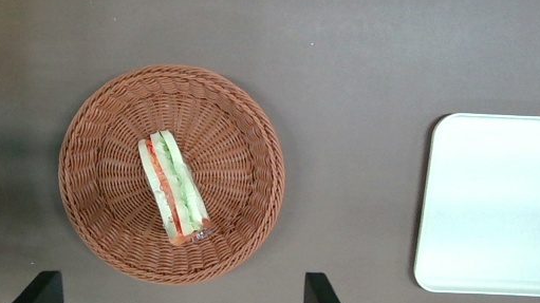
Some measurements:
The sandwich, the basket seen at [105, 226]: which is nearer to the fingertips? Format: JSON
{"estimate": "sandwich"}
